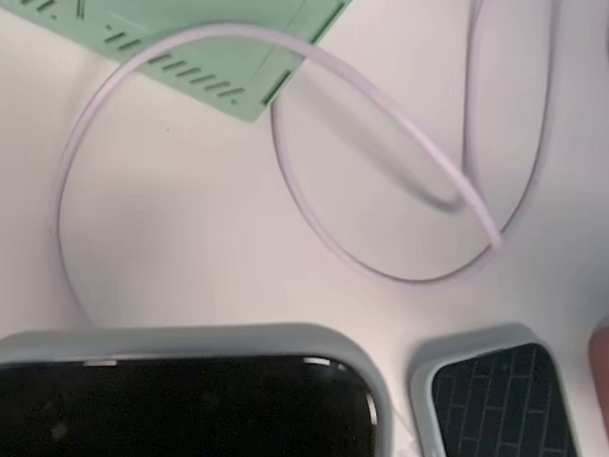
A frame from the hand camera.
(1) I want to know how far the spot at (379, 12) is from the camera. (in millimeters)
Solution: 271 millimeters
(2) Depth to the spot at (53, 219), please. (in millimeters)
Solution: 175 millimeters
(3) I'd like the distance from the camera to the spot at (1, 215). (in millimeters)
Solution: 167 millimeters
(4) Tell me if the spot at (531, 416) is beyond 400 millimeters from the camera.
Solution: no
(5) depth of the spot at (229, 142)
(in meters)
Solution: 0.218 meters
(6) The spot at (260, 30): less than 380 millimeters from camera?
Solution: yes
